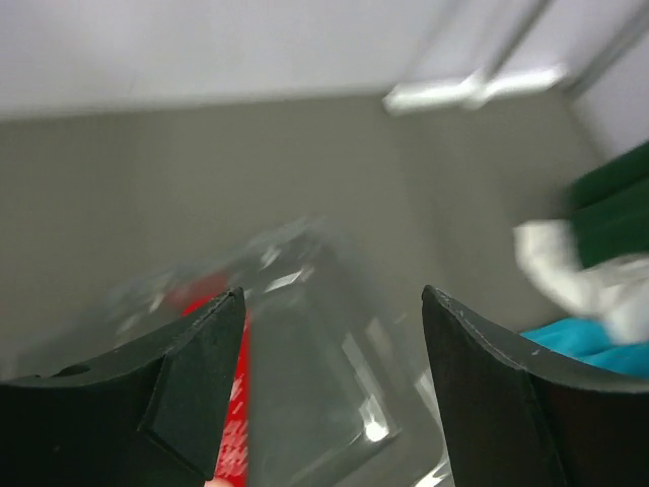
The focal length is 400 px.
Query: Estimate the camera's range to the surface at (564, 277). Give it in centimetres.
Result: about 58.5 centimetres
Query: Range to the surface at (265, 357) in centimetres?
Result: about 47.0 centimetres
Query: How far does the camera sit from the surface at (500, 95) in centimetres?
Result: about 72.6 centimetres
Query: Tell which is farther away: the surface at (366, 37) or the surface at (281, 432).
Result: the surface at (366, 37)
